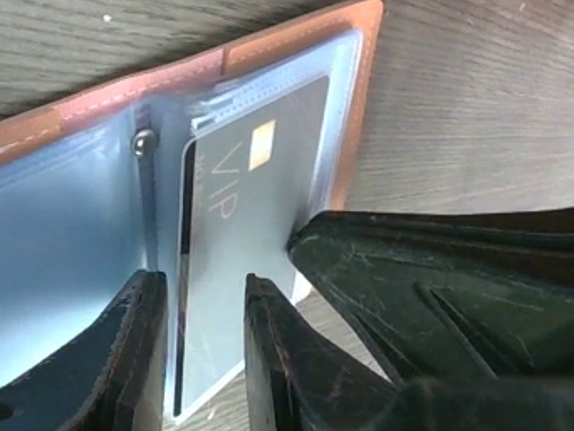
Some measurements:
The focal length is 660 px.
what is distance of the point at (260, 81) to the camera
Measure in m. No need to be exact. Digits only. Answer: 0.14
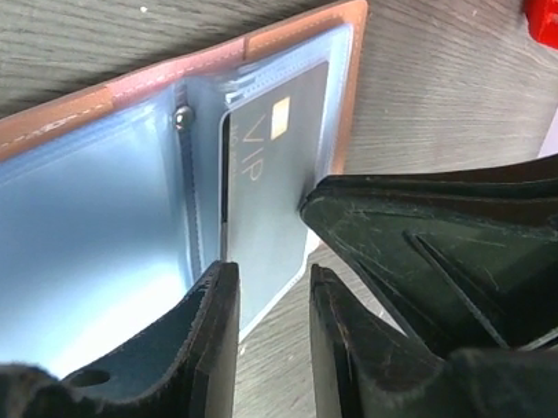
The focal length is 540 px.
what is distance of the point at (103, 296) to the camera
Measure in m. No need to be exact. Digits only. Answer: 0.13
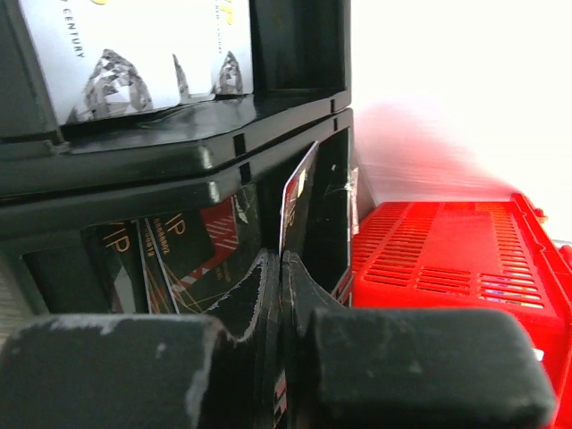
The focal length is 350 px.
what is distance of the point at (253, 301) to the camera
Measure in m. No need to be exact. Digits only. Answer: 0.09
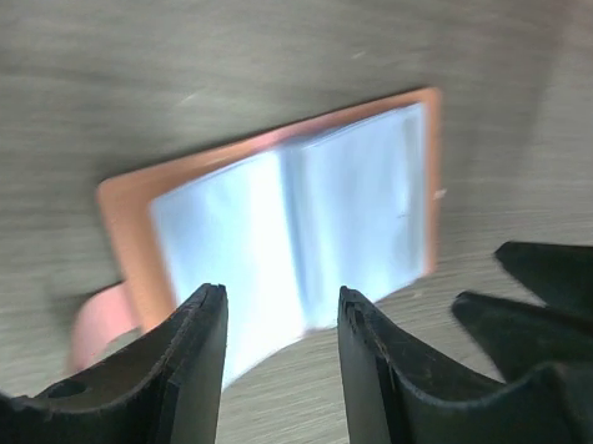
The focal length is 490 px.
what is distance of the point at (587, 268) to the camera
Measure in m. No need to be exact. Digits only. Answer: 0.23
